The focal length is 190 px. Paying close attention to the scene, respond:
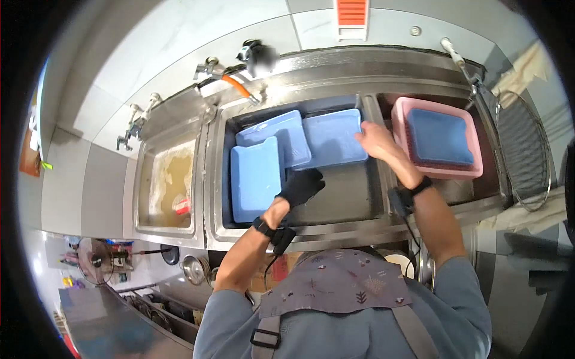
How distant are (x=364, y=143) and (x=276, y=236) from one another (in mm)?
290

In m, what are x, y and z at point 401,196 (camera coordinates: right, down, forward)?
(0.217, 0.023, 0.349)

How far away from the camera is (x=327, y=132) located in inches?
26.10

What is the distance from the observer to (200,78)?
0.536 meters

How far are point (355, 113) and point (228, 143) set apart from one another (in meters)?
0.483

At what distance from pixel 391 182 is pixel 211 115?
0.688 metres

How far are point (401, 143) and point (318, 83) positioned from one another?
13.85 inches

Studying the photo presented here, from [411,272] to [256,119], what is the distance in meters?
1.127

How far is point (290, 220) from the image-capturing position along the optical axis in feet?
2.071

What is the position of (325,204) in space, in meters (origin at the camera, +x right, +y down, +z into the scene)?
(0.091, 0.065, 0.632)

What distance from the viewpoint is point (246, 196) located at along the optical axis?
2.146 ft

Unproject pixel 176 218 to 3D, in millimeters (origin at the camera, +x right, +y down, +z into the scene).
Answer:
(-582, 158, 724)

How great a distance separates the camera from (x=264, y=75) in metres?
0.550

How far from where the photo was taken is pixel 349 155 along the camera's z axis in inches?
24.50

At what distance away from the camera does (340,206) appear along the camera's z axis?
629 mm

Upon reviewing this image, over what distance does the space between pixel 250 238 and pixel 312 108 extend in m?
0.510

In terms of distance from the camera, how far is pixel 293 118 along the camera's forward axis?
2.148 ft

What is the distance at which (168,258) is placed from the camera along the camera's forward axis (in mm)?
1817
